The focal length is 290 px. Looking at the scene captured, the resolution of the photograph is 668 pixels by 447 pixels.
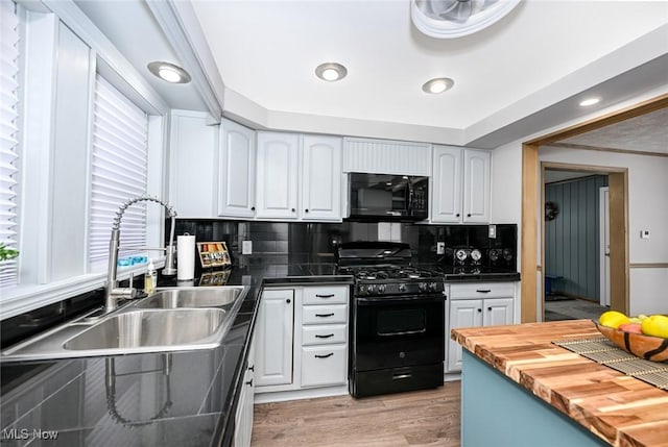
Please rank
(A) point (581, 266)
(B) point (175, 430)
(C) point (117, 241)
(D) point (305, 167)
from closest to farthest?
(B) point (175, 430) < (C) point (117, 241) < (D) point (305, 167) < (A) point (581, 266)

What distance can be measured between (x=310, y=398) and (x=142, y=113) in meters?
2.44

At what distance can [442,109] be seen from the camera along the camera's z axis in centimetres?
265

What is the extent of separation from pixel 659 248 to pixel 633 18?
4.37 m

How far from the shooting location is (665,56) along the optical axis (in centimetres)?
144

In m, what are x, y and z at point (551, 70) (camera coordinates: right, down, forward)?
(1.45, -1.02, 1.94)

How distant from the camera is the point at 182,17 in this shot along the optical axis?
1286 millimetres

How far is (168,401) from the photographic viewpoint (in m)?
0.62

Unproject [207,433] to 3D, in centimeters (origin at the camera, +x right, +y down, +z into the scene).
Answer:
(-23, 38, 52)

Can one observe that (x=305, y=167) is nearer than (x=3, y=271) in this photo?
No

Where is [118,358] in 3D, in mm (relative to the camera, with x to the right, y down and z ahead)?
(-601, 379, 811)

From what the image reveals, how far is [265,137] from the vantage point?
263 centimetres

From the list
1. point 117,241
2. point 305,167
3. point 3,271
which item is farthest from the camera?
point 305,167

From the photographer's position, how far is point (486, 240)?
3.11 metres

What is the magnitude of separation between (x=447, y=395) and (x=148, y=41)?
3018 millimetres

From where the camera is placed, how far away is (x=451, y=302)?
2535mm

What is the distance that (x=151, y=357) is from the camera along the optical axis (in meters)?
0.82

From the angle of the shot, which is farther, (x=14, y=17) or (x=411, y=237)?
(x=411, y=237)

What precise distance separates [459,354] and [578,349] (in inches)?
67.3

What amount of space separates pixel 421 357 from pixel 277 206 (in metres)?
1.76

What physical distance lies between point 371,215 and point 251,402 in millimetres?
1762

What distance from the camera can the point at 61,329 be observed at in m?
1.03

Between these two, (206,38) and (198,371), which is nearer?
(198,371)
